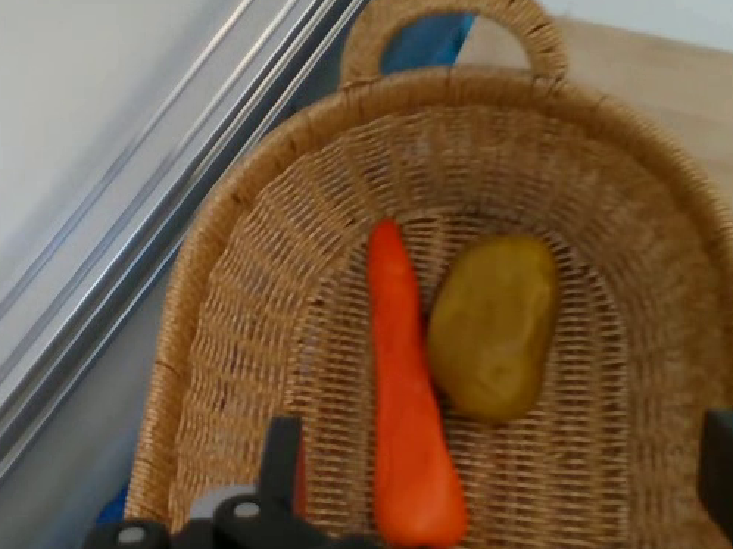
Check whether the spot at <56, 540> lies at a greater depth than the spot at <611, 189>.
yep
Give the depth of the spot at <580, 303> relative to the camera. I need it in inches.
18.1 inches
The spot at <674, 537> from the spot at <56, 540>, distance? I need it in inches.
17.5 inches
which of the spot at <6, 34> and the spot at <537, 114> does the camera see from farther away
the spot at <6, 34>
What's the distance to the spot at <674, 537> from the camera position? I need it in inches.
15.7 inches
